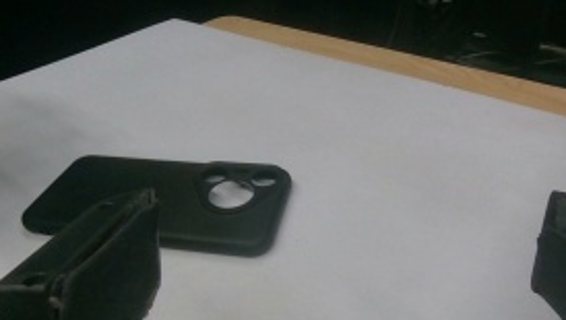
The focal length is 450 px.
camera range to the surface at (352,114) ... 38cm
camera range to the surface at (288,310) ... 22cm
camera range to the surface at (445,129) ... 35cm
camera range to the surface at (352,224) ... 27cm
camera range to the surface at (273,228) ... 27cm
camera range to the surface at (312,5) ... 159cm
